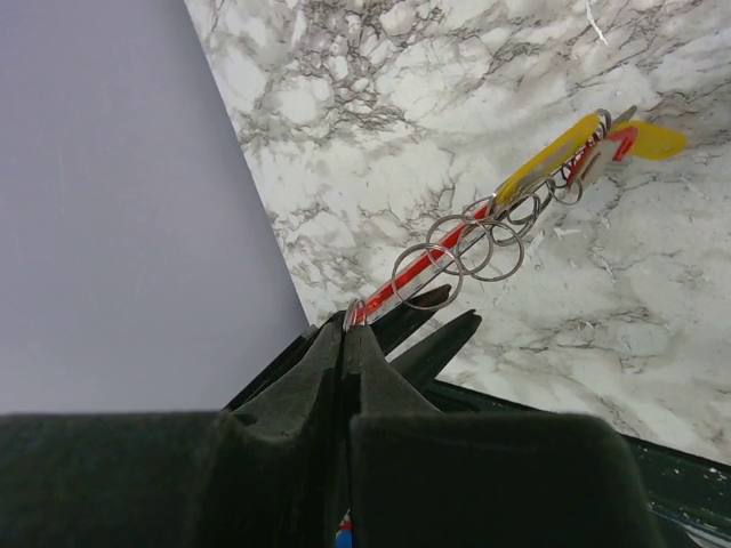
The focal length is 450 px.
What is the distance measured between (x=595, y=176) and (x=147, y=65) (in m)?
0.629

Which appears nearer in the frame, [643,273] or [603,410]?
[643,273]

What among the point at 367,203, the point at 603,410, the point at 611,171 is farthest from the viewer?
the point at 367,203

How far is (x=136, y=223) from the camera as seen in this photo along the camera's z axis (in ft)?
2.093

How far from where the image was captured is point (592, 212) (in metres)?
0.306

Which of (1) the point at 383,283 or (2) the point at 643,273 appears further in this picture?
(1) the point at 383,283

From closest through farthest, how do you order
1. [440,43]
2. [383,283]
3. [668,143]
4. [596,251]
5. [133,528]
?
[133,528]
[668,143]
[596,251]
[440,43]
[383,283]

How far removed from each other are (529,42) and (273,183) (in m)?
0.428

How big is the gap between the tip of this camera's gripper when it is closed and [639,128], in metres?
0.224

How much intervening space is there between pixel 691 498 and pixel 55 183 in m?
0.758

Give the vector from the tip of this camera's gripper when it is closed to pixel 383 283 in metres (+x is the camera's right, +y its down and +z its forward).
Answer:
(0.025, -0.009, 0.388)

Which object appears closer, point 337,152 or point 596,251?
point 596,251

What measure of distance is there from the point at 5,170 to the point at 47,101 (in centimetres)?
10.5

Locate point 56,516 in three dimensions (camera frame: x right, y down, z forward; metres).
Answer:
(-0.021, 0.016, 0.030)

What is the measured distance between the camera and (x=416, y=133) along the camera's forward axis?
0.399m

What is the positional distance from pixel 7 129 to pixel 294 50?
380mm

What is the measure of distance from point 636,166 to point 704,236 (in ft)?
0.185

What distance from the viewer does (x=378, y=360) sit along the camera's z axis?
0.108 meters

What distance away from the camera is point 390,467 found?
3.2cm

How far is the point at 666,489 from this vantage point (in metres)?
0.352

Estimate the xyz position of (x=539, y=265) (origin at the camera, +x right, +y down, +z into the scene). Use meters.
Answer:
(0.137, -0.009, 0.357)

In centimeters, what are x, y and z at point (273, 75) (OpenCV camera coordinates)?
(-11.2, -23.9, 53.3)

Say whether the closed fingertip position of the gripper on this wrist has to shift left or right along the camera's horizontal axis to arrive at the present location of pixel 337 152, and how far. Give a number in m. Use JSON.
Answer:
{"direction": "left", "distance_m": 0.027}

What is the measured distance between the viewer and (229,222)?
714mm

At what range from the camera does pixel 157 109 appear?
0.650m

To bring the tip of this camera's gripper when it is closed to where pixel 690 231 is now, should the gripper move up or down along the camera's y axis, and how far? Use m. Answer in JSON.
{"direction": "up", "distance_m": 0.045}

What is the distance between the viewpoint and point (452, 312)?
18.16 inches
